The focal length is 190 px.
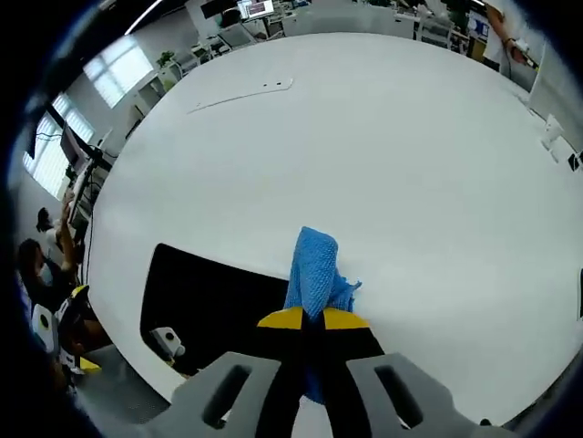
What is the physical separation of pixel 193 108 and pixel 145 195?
0.25 metres

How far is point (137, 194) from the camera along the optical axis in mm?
278

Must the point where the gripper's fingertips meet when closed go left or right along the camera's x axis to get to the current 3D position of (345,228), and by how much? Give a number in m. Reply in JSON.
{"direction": "right", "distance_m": 0.032}

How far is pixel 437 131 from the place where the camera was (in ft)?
0.67

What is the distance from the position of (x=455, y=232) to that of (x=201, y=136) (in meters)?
0.41

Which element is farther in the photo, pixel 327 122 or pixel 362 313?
pixel 327 122

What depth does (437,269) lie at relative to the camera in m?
0.15

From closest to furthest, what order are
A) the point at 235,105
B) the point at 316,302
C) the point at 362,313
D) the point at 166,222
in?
the point at 316,302 < the point at 362,313 < the point at 166,222 < the point at 235,105

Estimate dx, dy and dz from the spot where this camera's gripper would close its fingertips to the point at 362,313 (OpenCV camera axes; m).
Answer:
(0.042, 0.023, 0.021)

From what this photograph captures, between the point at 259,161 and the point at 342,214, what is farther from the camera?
the point at 259,161

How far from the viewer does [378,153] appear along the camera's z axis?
20.7cm

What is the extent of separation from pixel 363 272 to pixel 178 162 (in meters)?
0.33

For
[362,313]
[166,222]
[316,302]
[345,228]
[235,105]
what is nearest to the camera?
[316,302]

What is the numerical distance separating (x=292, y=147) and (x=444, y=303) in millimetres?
249

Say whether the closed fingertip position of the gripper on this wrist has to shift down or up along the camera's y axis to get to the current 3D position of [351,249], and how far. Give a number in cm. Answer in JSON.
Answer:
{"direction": "up", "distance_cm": 3.1}

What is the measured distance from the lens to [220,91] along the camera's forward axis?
1.164ft

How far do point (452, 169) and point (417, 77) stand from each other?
0.27 meters

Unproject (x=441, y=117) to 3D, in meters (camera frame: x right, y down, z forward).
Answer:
(0.229, -0.173, 0.215)

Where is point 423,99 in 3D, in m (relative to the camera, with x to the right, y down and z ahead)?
(0.216, -0.218, 0.235)

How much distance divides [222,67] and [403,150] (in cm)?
64.6

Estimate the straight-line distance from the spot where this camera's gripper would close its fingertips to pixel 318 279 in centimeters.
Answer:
3.9

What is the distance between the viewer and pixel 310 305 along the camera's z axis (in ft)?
0.31

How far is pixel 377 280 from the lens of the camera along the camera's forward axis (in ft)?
0.51

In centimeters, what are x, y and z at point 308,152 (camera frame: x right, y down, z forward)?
(0.9, -8.6, 22.5)

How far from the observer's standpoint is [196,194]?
235 mm

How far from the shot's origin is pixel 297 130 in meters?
0.24

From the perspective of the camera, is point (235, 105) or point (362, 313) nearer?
point (362, 313)
